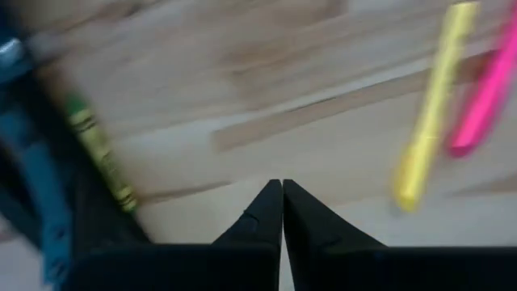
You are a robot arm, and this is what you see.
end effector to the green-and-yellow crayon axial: 0.064 metres.
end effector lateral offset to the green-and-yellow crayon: 0.117 metres to the left.
